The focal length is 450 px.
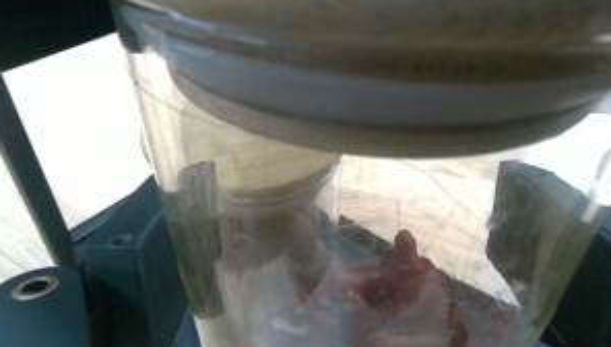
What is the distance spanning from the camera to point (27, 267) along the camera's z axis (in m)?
0.20

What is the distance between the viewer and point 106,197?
24.5 cm

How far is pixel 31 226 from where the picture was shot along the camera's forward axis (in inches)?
8.82

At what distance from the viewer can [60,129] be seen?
29.4 cm

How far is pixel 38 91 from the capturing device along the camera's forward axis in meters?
0.33
